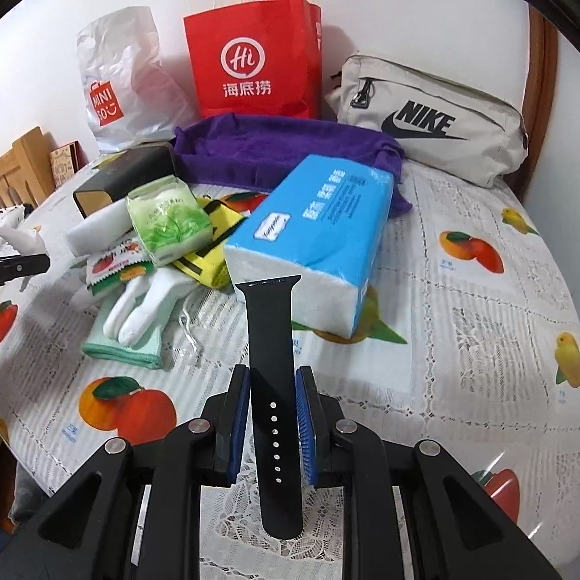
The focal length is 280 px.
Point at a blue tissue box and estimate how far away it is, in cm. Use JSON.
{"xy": [310, 224], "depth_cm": 16.6}
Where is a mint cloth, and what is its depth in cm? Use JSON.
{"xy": [119, 350], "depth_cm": 17.2}
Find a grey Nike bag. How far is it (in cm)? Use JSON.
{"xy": [431, 121], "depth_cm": 30.3}
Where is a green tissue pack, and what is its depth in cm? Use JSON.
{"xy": [168, 220], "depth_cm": 20.0}
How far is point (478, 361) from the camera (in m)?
0.159
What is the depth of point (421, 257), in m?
0.226
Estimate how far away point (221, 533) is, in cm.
10.9
